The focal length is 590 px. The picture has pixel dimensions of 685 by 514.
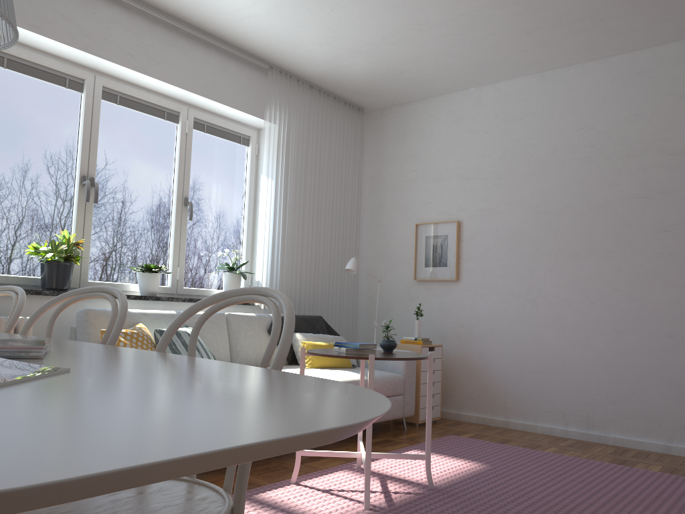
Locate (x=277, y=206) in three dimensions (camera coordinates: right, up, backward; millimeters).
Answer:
(-536, 505, -4922)

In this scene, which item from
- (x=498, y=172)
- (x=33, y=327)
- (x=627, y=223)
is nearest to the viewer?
(x=33, y=327)

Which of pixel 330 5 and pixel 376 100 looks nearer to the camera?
pixel 330 5

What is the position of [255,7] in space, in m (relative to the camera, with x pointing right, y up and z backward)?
(-0.59, 1.76, -4.01)

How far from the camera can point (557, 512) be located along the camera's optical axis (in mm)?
2683

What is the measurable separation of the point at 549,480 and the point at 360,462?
103cm

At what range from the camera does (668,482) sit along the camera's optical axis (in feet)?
10.7

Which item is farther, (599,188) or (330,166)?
(330,166)

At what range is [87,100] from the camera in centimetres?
398

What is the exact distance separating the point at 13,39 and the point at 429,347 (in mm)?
4260

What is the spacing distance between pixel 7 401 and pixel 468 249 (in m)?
4.82

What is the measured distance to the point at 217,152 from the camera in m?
4.87

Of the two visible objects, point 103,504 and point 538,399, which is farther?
point 538,399

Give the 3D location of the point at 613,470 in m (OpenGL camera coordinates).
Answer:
(1.59, -1.19, -3.48)

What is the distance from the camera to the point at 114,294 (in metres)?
1.66

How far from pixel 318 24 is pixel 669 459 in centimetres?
379

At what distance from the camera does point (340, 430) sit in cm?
51

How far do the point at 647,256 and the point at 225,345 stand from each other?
10.0 ft

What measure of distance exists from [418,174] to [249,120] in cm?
164

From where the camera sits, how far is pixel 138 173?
14.1 feet

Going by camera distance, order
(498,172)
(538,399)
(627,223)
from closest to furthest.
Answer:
(627,223)
(538,399)
(498,172)

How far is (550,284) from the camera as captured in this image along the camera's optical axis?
4.68 meters

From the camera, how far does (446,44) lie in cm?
445
